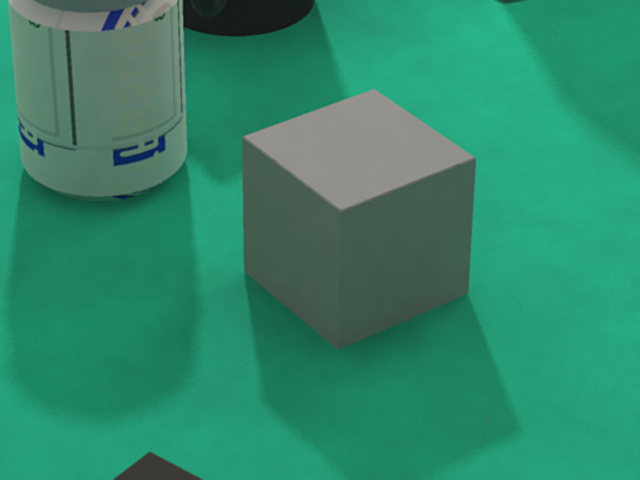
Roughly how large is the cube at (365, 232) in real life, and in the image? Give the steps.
Actual span ≈ 7.9 cm
Edge pixels: (321, 108), (398, 322)
Span in pixels = √((398 - 321)² + (322 - 108)²) = 227 px
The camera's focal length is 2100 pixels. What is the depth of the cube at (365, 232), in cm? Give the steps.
Depth = focal length · actual span / span in pixels = 2100 · 7.9 / 227 = 73.1 cm
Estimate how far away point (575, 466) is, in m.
0.656
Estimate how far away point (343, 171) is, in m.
0.693
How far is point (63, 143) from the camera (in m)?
0.761
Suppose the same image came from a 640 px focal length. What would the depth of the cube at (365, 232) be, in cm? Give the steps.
Depth = focal length · actual span / span in pixels = 640 · 7.9 / 227 = 22.3 cm
